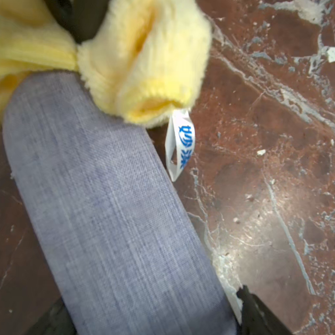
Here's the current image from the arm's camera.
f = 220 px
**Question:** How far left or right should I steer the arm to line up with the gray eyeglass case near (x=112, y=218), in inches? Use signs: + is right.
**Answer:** -0.6

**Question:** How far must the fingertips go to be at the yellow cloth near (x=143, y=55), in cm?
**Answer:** 9.1

